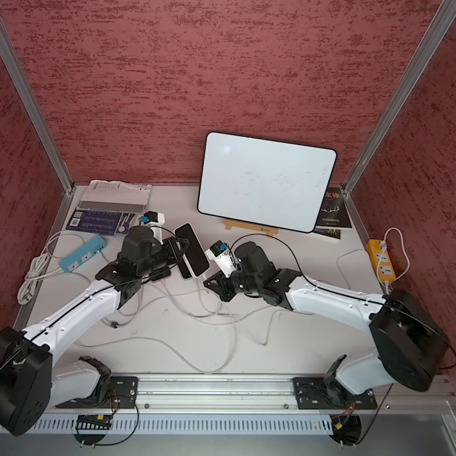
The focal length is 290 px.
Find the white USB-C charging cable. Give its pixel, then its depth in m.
(232, 356), 0.799 m
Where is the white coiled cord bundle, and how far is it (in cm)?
(23, 295), 91.6 cm
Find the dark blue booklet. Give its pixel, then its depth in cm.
(111, 222), 106.9 cm
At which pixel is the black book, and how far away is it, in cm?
(332, 218), 109.1 cm
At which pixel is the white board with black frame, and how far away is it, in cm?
(285, 185), 96.9 cm
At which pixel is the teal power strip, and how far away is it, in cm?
(68, 264), 95.1 cm
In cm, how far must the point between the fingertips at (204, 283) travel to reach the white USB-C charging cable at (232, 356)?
20.8
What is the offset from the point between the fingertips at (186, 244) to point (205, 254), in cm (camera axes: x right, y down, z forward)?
5.0, 2.3, -3.0
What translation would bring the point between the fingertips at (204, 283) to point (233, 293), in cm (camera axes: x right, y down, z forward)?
7.3, 0.9, -7.3
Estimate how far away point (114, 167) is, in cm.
120.5
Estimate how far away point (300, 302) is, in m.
0.596
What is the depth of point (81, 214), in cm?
109.8
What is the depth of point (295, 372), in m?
0.789
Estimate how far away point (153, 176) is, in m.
1.242
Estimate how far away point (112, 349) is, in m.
0.833
